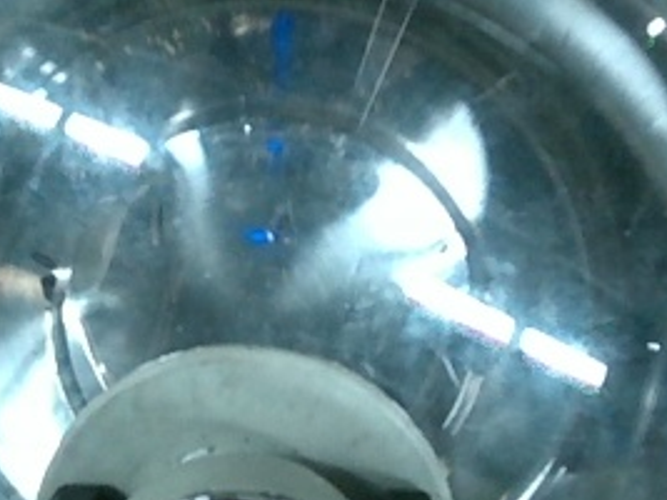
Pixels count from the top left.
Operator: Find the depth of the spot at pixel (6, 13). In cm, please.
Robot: Close to 18.2 cm.
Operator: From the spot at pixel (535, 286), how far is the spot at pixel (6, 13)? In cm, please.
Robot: Somewhere around 12.3 cm.
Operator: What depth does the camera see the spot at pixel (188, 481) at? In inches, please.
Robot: I'd estimate 5.3 in.
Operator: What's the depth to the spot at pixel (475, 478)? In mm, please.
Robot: 227 mm or so.
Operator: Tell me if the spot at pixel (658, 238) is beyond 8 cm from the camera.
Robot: yes
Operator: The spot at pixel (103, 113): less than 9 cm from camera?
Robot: no
